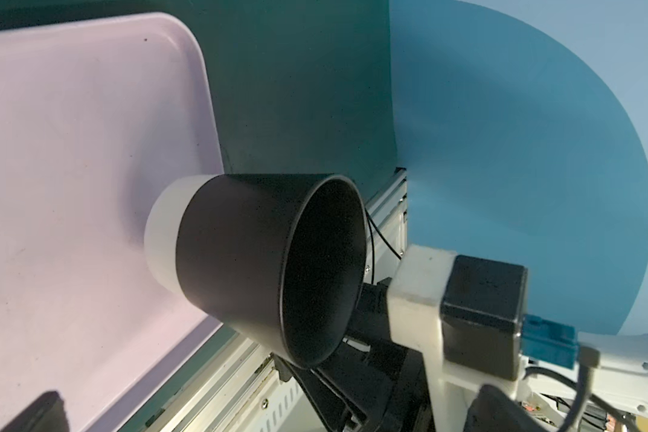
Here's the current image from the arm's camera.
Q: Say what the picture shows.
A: A dark cup with a white base lies tilted on its side near a pale pink tray, with robotic hardware beside it.
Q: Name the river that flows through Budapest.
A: The Danube flows through Budapest.
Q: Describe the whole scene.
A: A dark cup with a white base is tipped sideways at the edge of a pale pink tray, its open end facing right. Metal rails, black and white mechanical parts and cables are next to it. Behind them are a dark green surface and a large blue rounded shape on a pale background.
Q: Along its longest axis, how long is the black cup at pixel (235, 268), in cm? Return JSON.
A: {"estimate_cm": 12.3}
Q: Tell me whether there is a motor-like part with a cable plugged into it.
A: Yes, a black and white motor-like part has a cable plugged into it.
